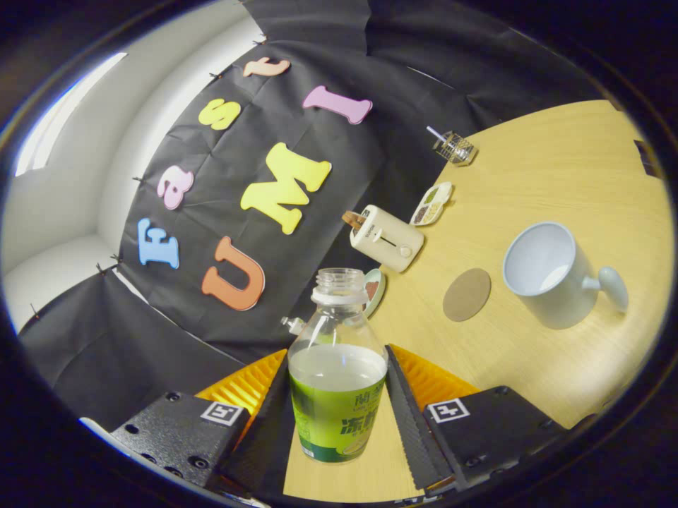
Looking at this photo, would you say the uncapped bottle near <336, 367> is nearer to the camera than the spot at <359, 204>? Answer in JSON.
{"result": true}
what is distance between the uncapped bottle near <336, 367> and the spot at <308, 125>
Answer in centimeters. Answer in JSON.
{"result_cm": 96.7}
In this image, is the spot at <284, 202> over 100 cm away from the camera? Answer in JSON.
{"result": false}
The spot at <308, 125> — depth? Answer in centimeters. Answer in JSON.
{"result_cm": 78.8}
